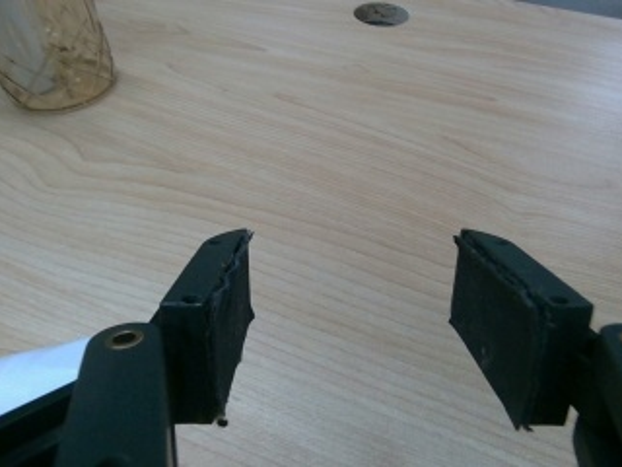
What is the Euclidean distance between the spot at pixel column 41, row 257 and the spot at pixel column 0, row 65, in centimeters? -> Roughly 13.7 centimeters
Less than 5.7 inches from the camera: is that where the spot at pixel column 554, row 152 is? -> No
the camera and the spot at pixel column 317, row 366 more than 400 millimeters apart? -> No
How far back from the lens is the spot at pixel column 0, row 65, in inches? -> Roughly 10.0 inches
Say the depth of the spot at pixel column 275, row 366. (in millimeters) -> Roughly 169 millimeters
